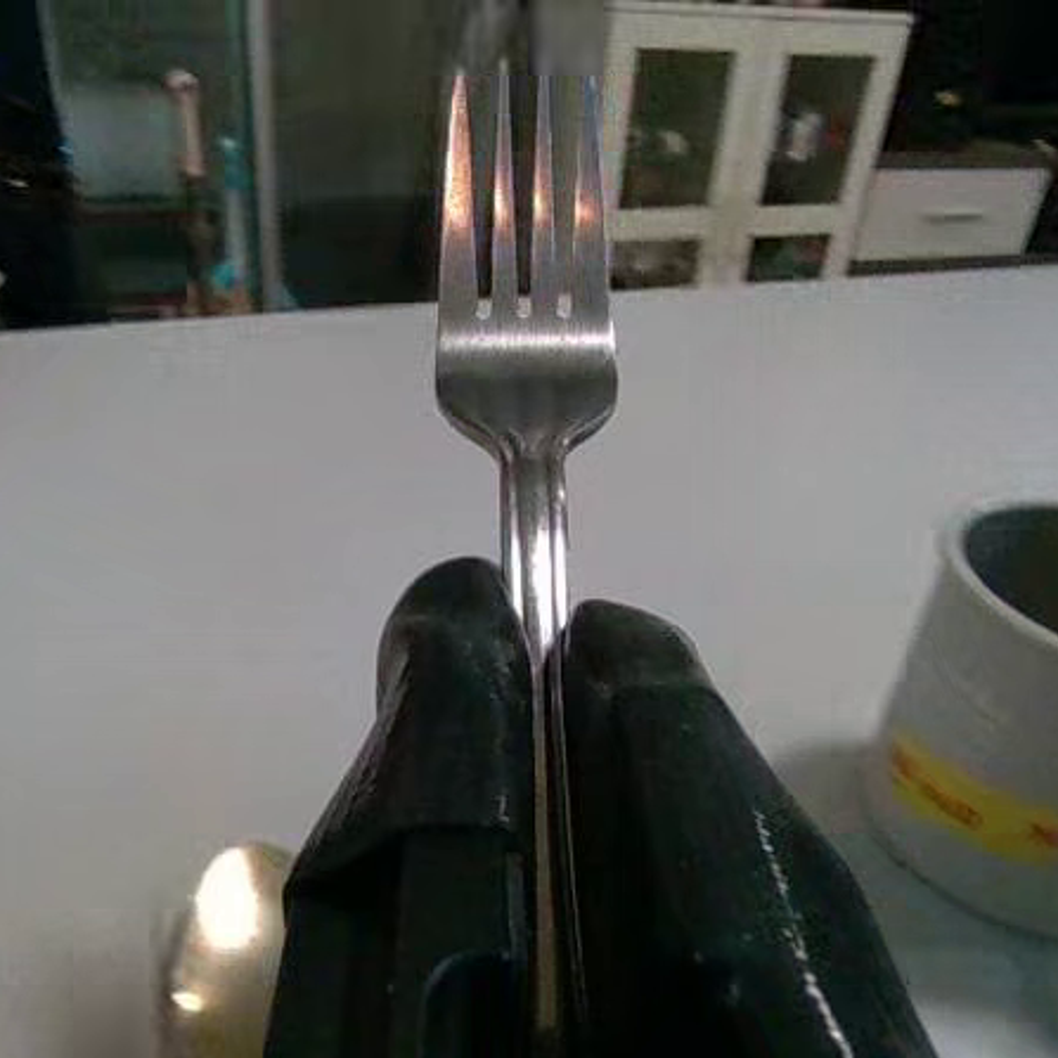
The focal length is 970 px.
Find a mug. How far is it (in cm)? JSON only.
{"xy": [1054, 711], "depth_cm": 20.3}
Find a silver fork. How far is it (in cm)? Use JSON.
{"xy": [529, 306], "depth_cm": 13.3}
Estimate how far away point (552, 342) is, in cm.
13.1
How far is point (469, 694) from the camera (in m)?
0.074
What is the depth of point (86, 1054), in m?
0.195
